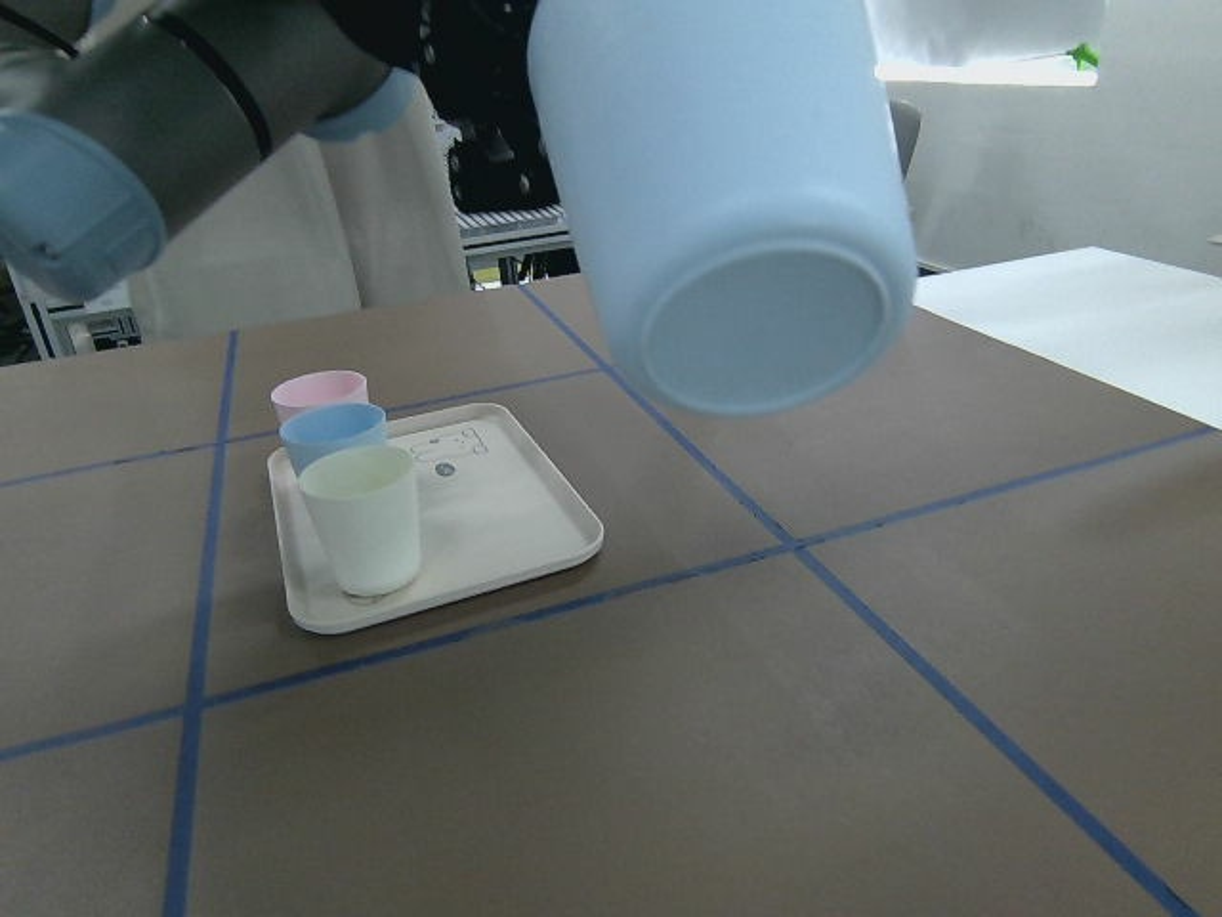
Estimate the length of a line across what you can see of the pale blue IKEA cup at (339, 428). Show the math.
True span ≈ 7.8 cm
Opposite edges: (284, 448), (385, 413)
Span in the image = √((385 − 284)² + (448 − 413)²) = 107 px
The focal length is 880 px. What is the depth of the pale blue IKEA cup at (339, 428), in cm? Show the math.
Distance = focal length × true span ÷ span in the image = 880 × 7.8 ÷ 107 = 64.1 cm
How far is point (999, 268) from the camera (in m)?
1.55
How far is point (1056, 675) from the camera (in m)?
0.48
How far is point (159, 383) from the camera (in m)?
1.03
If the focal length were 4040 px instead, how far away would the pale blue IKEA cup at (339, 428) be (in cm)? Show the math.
Distance = focal length × true span ÷ span in the image = 4040 × 7.8 ÷ 107 = 294.5 cm
